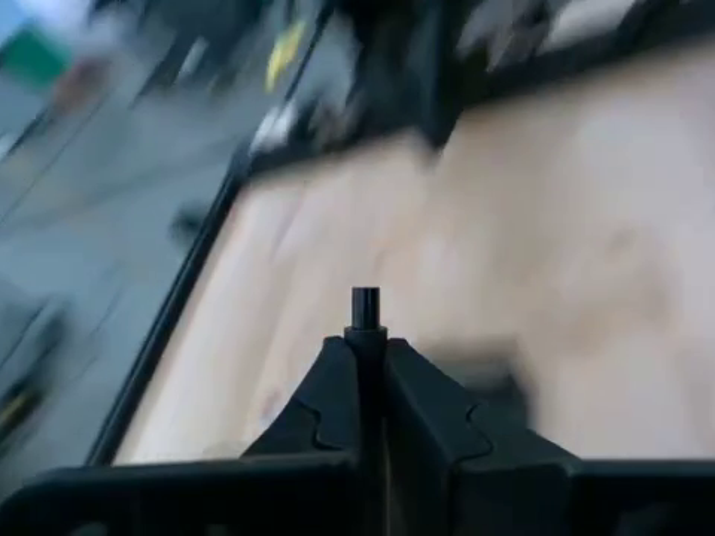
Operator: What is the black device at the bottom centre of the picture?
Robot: A robot gripper.
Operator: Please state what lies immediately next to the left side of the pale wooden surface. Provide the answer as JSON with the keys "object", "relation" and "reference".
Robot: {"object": "black edging", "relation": "next to", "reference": "pale wooden surface"}
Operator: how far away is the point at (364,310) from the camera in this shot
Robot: The distance between the lens and the point at (364,310) is 10.5 cm.
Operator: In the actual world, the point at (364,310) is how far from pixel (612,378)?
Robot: The actual distance between the point at (364,310) and pixel (612,378) is close to 25.9 cm.
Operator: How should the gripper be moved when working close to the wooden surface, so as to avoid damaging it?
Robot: Slowly, without scraping the surface.
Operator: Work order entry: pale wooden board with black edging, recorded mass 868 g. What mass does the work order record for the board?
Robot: The work order records a mass of 868 g for the board.
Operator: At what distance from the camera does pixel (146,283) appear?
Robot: From the viewpoint of this photo, pixel (146,283) is 244.6 cm away.
